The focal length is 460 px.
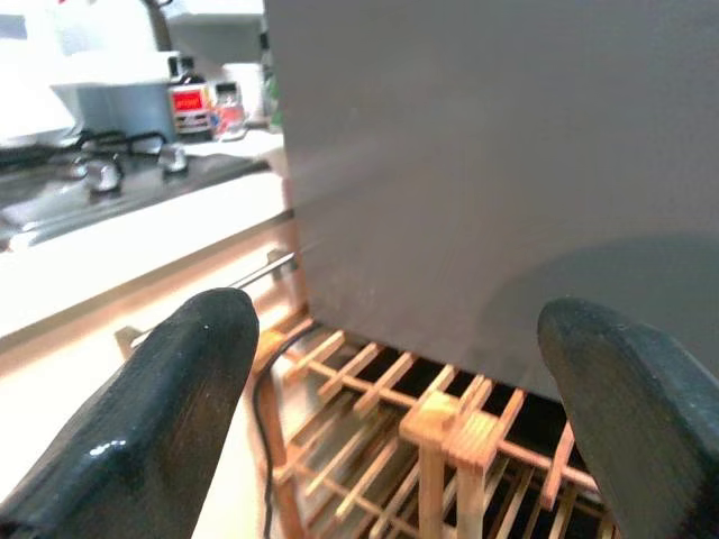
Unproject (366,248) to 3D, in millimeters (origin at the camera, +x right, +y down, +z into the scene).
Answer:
(3, -19, 425)

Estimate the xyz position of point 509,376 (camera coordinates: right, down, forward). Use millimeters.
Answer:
(124, 91, 388)

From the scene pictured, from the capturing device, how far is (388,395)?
0.40 metres

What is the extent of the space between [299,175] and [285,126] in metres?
0.05

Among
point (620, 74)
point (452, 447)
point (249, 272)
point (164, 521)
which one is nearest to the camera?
point (164, 521)

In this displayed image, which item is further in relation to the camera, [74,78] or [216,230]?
[74,78]

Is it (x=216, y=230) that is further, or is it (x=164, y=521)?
(x=216, y=230)

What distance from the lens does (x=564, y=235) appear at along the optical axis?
12.08 inches

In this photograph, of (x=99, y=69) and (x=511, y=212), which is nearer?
(x=511, y=212)

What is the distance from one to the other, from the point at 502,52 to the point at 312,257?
27.3cm

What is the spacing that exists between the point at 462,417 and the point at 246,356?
12.10 inches

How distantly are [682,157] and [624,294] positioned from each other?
0.302 feet

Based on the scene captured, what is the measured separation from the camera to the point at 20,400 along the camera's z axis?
0.32 metres

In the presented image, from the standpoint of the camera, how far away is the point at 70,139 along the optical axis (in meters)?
0.61

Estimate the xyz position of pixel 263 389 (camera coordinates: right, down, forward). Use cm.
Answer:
(-10.7, 12.7, 48.7)

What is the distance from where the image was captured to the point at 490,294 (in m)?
0.36

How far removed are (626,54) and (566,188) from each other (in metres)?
0.08

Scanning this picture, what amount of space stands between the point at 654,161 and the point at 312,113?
0.27 metres

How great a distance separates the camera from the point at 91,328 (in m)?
0.34

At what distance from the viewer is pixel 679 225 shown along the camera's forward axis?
264 millimetres

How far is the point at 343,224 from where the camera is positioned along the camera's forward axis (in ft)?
1.42

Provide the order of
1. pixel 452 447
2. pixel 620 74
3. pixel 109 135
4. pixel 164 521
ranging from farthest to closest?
pixel 109 135 → pixel 452 447 → pixel 620 74 → pixel 164 521

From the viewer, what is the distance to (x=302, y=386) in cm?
52.7
